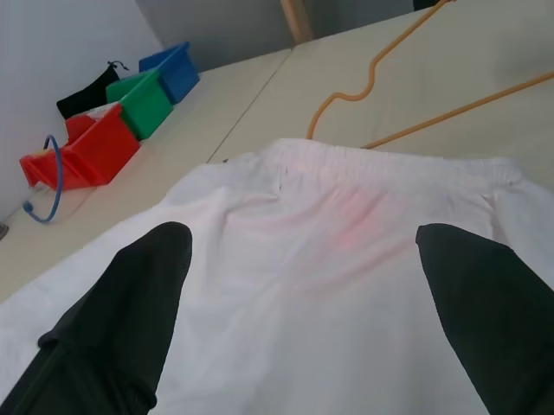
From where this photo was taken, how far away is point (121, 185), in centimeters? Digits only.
50.5
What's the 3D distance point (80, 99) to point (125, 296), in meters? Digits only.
0.740
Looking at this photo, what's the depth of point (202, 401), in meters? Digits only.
0.202
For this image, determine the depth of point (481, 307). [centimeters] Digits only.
7.3
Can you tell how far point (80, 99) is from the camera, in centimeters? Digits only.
66.8
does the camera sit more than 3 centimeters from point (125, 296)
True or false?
True.
